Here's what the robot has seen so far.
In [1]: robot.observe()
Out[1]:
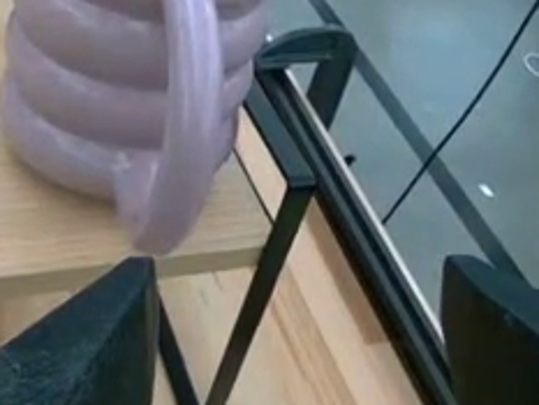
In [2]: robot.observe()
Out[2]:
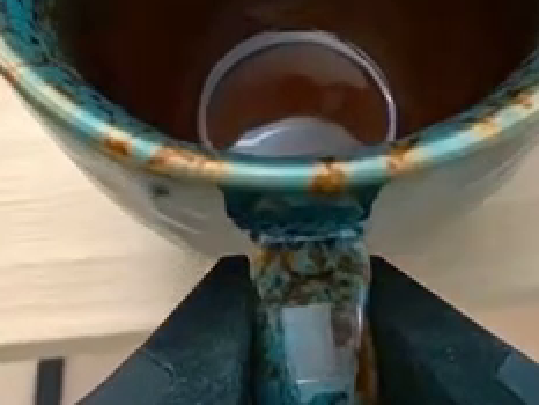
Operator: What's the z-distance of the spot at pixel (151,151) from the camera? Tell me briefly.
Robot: Somewhere near 8.4 cm.
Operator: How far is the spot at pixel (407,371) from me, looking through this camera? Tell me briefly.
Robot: Around 8.2 cm.
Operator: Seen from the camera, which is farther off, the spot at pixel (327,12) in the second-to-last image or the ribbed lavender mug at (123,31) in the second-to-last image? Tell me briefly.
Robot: Farther: the spot at pixel (327,12) in the second-to-last image
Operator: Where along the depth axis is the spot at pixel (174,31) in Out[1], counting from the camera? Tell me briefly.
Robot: The spot at pixel (174,31) in Out[1] sits about 18.7 cm away.
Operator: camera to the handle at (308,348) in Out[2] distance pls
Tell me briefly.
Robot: About 8.8 cm.
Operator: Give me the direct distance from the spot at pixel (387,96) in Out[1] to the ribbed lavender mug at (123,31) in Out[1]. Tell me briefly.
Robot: Approximately 217.6 cm.
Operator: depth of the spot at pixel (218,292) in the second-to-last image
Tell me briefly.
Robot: I'd estimate 44.0 cm.
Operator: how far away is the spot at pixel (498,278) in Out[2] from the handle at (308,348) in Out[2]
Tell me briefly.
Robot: roughly 11.6 cm
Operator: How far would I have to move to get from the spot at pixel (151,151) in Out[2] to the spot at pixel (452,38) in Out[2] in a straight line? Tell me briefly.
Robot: 10.1 cm
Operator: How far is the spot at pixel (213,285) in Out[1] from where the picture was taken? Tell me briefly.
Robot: Approximately 44.2 cm.
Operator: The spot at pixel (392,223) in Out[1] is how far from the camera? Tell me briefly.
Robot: The spot at pixel (392,223) in Out[1] sits about 194.9 cm away.
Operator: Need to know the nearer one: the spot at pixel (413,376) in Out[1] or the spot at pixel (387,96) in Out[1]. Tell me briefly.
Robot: Should be the spot at pixel (413,376) in Out[1].
